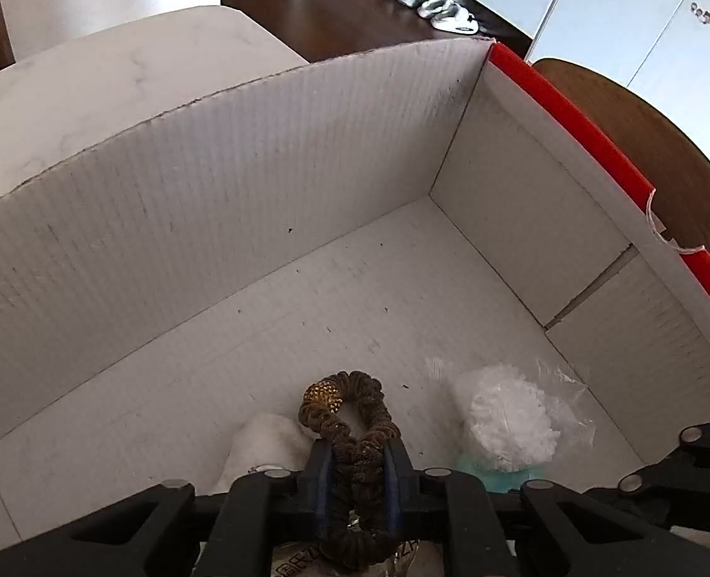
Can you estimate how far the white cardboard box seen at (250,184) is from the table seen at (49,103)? About 23.5 centimetres.
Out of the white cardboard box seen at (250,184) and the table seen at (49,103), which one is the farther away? The table.
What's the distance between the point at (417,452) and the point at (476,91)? About 16.6 centimetres.
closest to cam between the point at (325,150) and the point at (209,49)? The point at (325,150).
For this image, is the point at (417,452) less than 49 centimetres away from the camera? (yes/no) Yes.
